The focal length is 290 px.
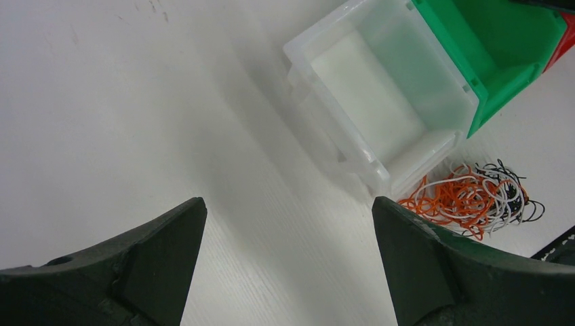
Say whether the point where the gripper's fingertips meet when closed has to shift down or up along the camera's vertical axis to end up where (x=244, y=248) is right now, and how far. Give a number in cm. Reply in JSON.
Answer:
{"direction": "down", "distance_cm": 6.9}

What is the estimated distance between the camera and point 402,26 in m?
0.267

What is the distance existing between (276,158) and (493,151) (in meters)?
0.264

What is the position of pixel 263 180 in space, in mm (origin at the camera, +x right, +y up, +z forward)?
(-30, -17, 309)

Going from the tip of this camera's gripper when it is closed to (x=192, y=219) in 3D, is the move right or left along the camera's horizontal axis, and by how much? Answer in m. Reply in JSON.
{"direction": "left", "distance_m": 0.042}

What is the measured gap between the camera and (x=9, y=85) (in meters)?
0.273

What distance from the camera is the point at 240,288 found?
30.4cm

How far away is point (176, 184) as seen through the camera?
295 millimetres

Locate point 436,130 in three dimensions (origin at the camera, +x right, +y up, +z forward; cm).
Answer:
(16.4, 3.9, 33.2)

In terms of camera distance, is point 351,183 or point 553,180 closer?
point 351,183

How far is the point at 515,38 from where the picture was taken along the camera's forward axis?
0.308 meters

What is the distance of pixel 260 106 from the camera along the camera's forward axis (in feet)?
1.015

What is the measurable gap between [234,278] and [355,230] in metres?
0.140

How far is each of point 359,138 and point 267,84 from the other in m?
0.115

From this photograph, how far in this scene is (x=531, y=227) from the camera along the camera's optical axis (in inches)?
14.15

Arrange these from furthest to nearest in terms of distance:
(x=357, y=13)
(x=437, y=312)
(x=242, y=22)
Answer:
(x=242, y=22)
(x=357, y=13)
(x=437, y=312)

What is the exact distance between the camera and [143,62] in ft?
0.959

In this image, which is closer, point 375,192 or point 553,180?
point 375,192

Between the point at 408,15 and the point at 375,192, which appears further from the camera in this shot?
the point at 375,192

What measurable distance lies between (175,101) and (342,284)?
26.3 cm

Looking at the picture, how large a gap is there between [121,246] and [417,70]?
0.296 metres

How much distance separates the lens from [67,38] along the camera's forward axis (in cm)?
28.2

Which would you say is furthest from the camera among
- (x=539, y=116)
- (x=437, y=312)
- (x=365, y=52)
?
(x=539, y=116)

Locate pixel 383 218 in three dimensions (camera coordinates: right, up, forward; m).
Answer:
(0.041, -0.024, 0.131)

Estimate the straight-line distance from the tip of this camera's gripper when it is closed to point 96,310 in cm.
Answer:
9.5

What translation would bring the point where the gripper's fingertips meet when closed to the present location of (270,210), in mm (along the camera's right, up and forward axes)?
(-21, -31, 161)

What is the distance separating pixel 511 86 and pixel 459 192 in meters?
0.123
